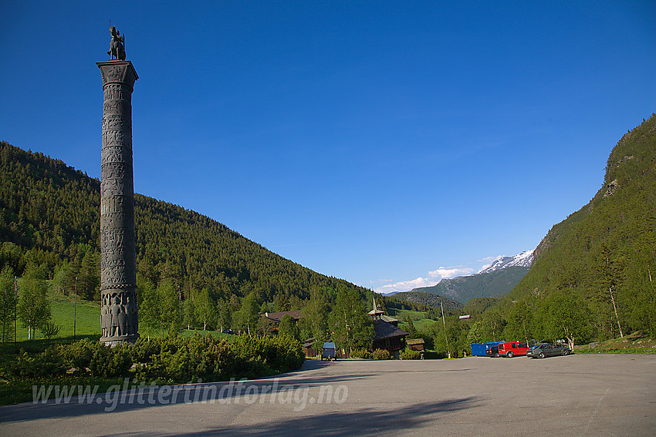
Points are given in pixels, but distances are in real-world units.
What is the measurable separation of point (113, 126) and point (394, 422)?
24025 millimetres

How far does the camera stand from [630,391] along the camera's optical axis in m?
12.1

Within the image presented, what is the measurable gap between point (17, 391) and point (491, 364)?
2675 cm

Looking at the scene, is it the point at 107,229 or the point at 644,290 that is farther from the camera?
the point at 644,290

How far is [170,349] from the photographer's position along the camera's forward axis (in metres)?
19.7

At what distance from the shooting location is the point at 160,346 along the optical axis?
2014 cm

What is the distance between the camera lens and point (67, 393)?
1379 cm

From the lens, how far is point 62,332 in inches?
1896

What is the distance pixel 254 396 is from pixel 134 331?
1332 cm

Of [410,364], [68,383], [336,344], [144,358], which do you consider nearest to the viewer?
[68,383]

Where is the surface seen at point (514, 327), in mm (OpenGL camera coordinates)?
(29155, -17143, -62750)

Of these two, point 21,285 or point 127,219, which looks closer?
point 127,219

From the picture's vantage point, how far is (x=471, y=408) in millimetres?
9992

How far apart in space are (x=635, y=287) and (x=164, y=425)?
50.4 metres

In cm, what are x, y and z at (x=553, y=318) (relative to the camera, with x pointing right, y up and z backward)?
(2504, -1113, -4450)

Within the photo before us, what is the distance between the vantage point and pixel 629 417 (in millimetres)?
8648

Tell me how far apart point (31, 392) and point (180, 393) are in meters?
5.00

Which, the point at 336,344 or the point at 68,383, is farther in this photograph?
the point at 336,344

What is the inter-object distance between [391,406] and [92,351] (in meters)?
14.3

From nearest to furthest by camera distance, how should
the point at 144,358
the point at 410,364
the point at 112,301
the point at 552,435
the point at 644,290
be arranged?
the point at 552,435, the point at 144,358, the point at 112,301, the point at 410,364, the point at 644,290

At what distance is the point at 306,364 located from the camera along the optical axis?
1193 inches

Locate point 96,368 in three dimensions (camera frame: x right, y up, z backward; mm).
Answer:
(-10063, -6497, -17406)

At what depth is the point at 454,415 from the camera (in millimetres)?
9344
